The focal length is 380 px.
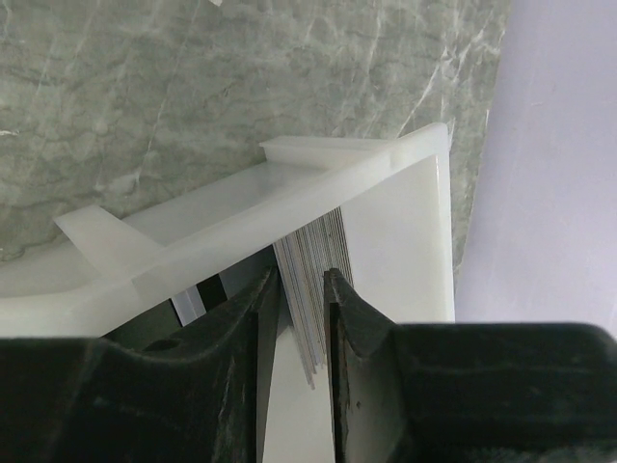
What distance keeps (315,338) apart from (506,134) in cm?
30.4

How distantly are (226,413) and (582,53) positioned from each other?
41.5 cm

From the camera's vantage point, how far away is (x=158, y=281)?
91mm

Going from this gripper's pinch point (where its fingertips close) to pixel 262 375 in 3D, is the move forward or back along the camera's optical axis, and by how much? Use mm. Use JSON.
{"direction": "back", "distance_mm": 36}

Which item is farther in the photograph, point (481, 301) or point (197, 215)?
point (481, 301)

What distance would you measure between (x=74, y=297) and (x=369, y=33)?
20.6cm

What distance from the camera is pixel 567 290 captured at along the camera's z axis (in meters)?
0.35

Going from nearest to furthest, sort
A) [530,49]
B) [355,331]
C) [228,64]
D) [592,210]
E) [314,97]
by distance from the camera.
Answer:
1. [355,331]
2. [228,64]
3. [314,97]
4. [592,210]
5. [530,49]

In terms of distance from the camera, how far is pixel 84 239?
115mm

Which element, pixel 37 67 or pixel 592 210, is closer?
pixel 37 67

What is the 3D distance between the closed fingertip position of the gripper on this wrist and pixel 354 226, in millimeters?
55

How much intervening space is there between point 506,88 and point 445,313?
0.29 metres

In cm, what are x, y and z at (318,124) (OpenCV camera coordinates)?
(0.2, -5.7, 20.8)

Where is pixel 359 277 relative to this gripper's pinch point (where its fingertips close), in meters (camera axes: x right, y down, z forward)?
(0.027, 0.010, 0.059)

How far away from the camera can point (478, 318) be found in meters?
0.41

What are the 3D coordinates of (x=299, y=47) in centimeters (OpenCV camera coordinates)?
(-0.8, -9.1, 18.9)

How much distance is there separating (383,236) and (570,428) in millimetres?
158

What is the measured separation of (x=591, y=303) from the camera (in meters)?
0.34

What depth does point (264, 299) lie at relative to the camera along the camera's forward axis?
0.387 ft

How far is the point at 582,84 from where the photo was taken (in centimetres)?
33.6

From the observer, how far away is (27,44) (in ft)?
0.40

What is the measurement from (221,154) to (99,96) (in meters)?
0.05

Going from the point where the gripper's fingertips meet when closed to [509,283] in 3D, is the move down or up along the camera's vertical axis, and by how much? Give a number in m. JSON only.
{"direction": "down", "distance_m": 0.039}

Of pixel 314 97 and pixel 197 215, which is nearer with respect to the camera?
pixel 197 215

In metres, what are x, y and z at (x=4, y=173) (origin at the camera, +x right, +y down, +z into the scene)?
(-0.102, -0.018, 0.123)

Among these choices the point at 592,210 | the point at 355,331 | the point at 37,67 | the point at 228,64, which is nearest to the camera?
the point at 355,331

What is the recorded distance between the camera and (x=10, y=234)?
127mm
